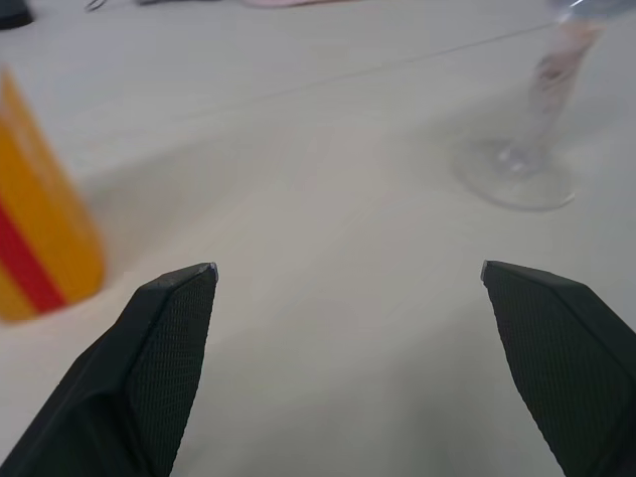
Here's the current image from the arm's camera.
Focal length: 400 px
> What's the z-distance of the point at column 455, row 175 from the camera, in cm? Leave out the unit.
23.5
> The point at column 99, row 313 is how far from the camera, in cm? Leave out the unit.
17.0
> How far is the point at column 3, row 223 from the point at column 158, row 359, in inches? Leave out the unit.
4.3
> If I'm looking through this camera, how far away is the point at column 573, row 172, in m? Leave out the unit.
0.235
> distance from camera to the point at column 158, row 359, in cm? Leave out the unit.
6.5
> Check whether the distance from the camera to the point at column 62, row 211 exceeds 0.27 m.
no
